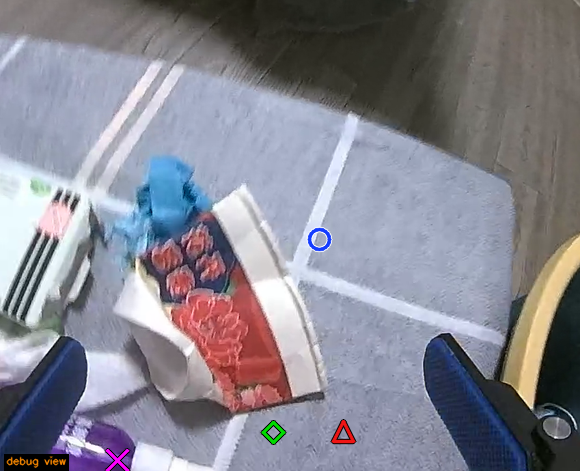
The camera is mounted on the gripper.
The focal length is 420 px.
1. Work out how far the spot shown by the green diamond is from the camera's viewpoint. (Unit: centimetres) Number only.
18.4
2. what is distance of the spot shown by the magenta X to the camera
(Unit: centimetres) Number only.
14.8
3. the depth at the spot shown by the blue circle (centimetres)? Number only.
22.4
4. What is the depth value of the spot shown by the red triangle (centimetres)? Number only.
18.8
